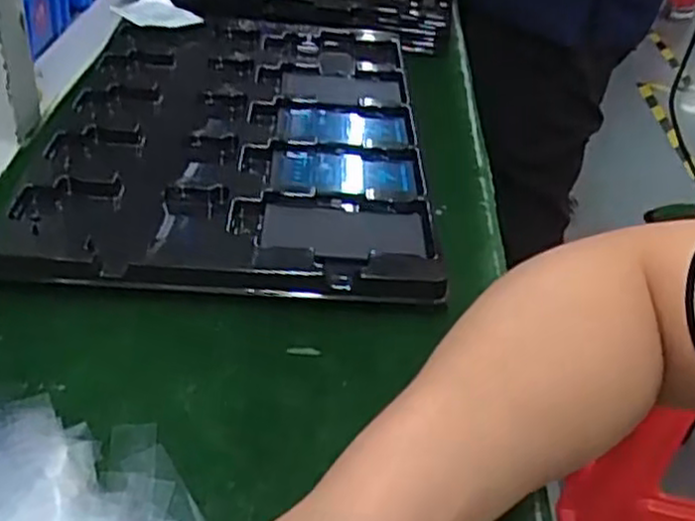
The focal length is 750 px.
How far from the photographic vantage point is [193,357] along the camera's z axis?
13.57 inches

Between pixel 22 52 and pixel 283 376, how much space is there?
0.850 ft

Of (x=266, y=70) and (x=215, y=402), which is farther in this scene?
(x=266, y=70)

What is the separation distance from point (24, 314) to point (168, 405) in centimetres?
8.9

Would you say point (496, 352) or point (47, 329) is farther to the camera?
point (47, 329)

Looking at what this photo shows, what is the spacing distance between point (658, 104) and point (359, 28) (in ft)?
5.913

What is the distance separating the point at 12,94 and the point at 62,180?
0.259 feet

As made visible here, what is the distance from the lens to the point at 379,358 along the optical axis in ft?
1.173

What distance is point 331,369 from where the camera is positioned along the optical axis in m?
0.352

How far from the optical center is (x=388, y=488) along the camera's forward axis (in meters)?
0.207

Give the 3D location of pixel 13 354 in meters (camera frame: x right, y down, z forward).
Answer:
(-0.149, 0.042, 0.339)

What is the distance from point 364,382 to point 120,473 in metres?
0.113

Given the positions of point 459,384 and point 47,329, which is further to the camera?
point 47,329

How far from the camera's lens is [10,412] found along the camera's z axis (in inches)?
12.28

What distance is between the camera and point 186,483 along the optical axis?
0.969 feet

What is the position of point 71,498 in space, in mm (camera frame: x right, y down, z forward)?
(-102, 88, 283)

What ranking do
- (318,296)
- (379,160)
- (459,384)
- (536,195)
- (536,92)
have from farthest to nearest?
(536,195)
(536,92)
(379,160)
(318,296)
(459,384)

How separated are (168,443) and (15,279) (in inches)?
4.69

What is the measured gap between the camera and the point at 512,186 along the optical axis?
2.898 feet

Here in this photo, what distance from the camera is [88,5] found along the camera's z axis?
659mm

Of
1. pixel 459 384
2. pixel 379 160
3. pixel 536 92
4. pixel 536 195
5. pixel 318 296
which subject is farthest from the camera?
pixel 536 195

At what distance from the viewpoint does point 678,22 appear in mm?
2442

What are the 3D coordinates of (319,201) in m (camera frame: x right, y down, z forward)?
(-0.016, -0.033, 0.425)
